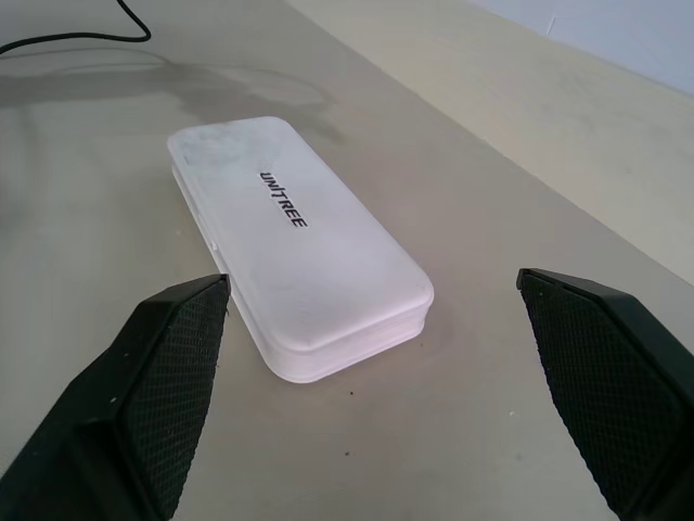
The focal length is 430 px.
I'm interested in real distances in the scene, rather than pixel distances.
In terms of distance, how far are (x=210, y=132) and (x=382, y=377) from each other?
18.6 cm

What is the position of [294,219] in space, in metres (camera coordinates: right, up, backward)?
(-0.024, 0.021, -0.224)

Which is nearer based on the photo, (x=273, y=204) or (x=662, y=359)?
(x=662, y=359)

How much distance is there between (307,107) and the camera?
1.282 feet

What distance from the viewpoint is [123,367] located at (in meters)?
0.062

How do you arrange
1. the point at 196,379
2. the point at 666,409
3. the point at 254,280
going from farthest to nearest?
the point at 254,280
the point at 196,379
the point at 666,409

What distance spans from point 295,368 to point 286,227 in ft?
0.248

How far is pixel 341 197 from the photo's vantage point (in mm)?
241

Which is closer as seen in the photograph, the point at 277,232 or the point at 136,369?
the point at 136,369

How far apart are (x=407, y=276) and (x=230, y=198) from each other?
4.11 inches

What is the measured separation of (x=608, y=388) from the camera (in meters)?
0.070

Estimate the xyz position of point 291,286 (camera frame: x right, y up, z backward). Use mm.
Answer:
(-22, -12, -188)

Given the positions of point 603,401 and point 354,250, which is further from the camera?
point 354,250

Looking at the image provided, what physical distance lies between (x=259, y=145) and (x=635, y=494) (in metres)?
0.250

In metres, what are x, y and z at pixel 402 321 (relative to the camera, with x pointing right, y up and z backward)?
(0.028, -0.028, -0.192)

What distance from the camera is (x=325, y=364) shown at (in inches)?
7.17

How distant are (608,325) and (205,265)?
203mm

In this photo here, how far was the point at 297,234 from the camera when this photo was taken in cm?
21.6

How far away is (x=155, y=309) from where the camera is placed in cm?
7.5

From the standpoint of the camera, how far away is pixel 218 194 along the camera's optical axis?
0.232m

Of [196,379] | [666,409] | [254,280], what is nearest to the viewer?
[666,409]

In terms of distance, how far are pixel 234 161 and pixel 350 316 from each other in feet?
0.427

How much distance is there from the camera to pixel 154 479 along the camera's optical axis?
6.3 centimetres
